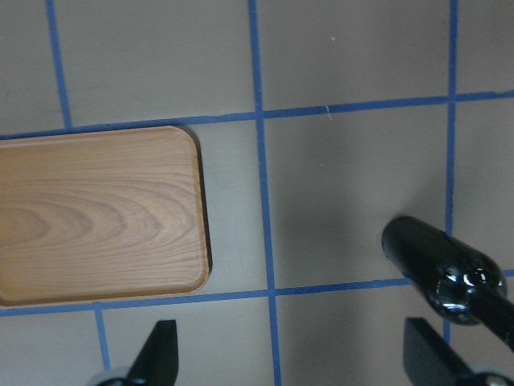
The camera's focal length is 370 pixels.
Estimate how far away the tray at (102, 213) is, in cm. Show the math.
Actual size ≈ 22.5 cm
Opposite edges: (94, 132), (106, 298)
Size in pixels = √((106 - 94)² + (298 - 132)²) = 166 px
Depth = focal length · actual size / size in pixels = 370 · 22.5 / 166 = 50.2 cm
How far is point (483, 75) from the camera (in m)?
0.460
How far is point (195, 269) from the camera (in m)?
0.502
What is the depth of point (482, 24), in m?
0.449
